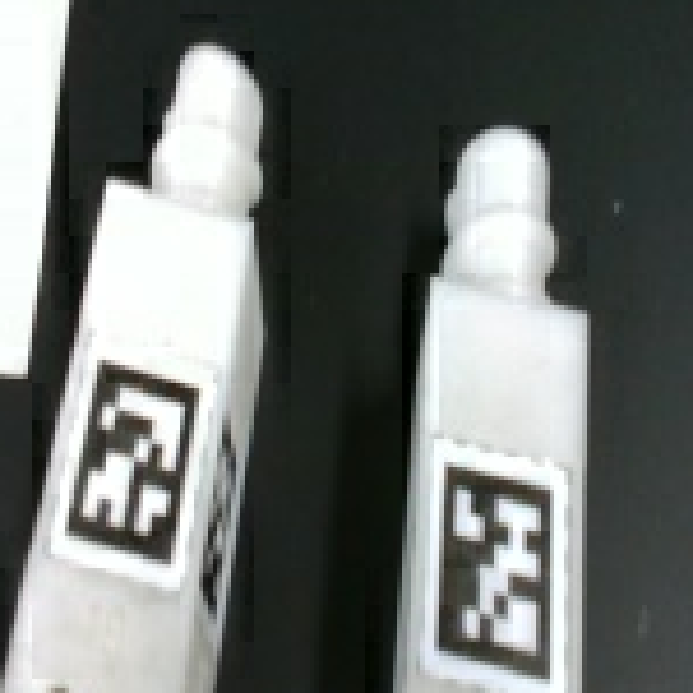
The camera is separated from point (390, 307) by 17.6 cm.
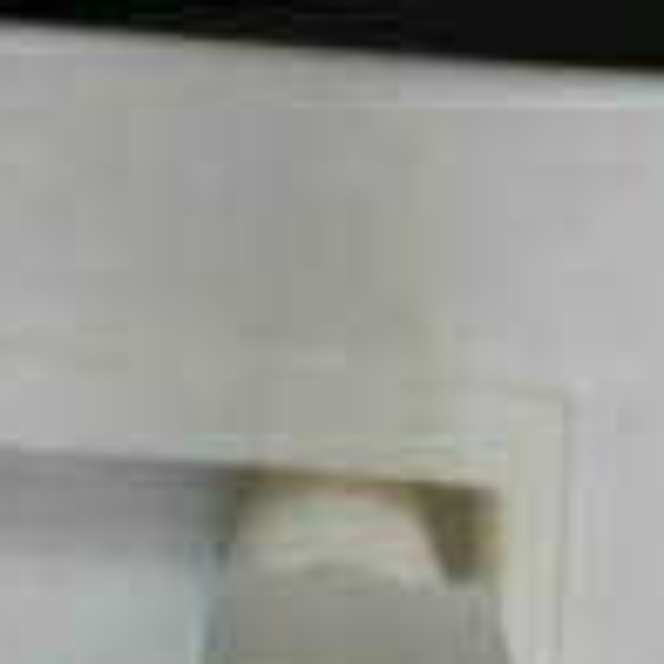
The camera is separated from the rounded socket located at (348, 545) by 12.5 cm.
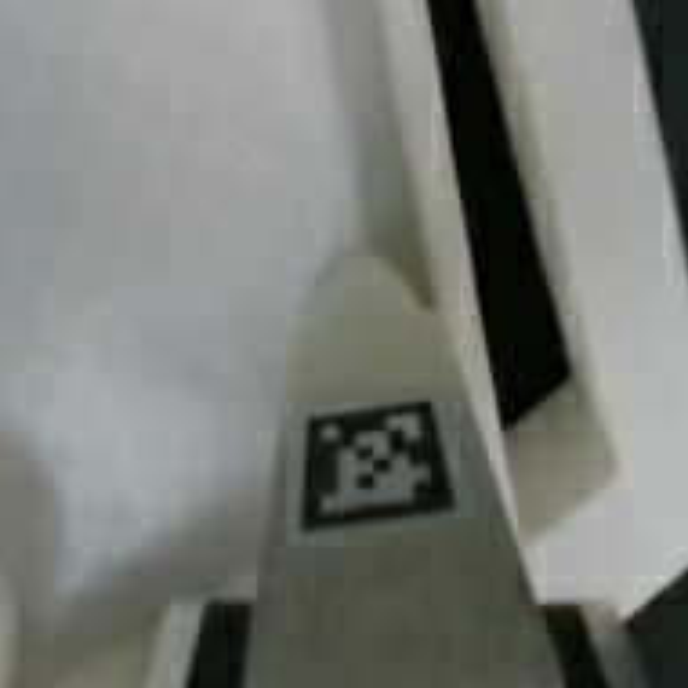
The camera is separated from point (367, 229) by 13.4 cm.
